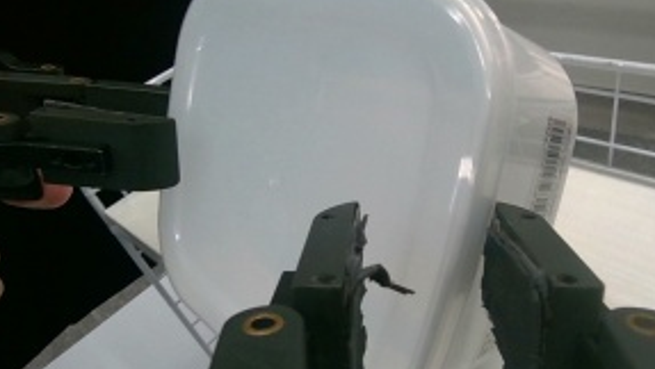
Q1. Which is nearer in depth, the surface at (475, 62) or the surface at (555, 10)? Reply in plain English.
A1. The surface at (475, 62) is in front.

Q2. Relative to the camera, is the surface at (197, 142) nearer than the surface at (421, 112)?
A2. no

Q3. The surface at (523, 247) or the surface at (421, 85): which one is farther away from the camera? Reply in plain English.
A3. Probably the surface at (421, 85).

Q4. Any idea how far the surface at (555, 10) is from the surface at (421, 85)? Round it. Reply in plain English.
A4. roughly 172 cm

